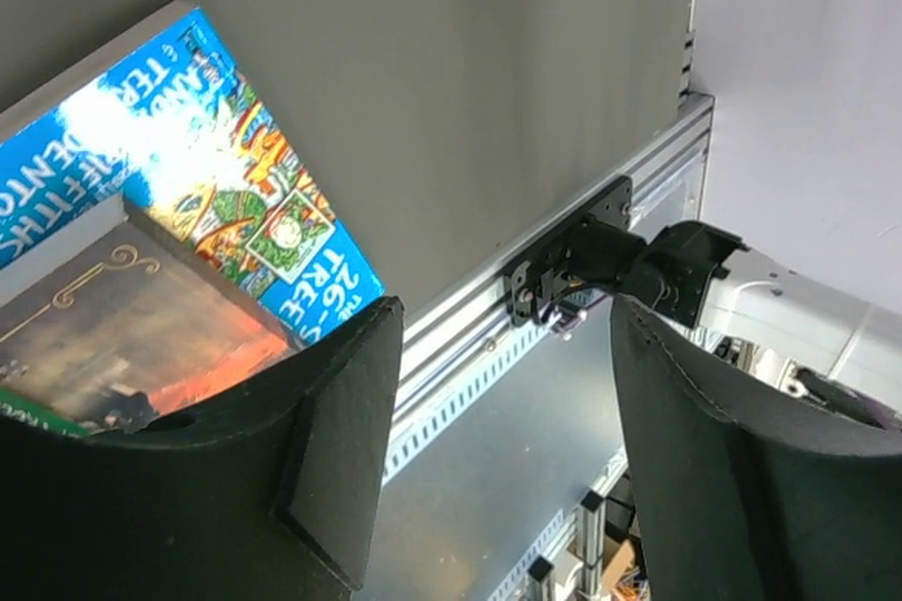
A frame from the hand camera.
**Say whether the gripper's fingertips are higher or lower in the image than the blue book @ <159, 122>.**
lower

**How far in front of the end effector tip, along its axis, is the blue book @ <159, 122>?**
10.6 centimetres

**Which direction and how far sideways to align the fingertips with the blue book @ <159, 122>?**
14.0 centimetres to the left

